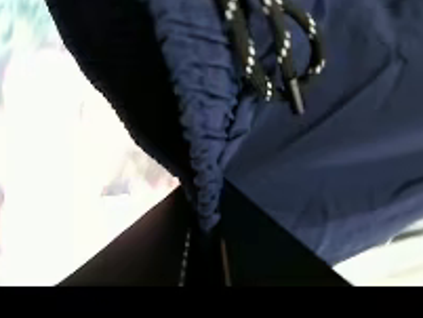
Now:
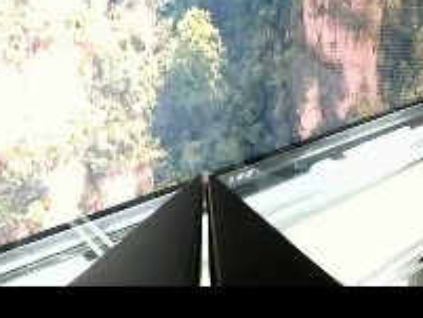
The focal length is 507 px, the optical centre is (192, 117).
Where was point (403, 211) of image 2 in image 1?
out of view
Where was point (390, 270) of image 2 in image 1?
out of view
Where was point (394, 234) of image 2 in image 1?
out of view
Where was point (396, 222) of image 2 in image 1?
out of view
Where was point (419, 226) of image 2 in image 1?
out of view
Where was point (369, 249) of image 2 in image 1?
out of view
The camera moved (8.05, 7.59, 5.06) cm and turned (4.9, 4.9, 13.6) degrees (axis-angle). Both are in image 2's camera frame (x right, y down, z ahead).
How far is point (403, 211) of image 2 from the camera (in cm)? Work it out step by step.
Match in image 1: out of view, so can't triangulate
Depth by eye ≈ 47.2 cm
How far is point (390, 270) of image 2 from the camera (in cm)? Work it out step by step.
Match in image 1: out of view, so can't triangulate
Depth by eye ≈ 47.7 cm
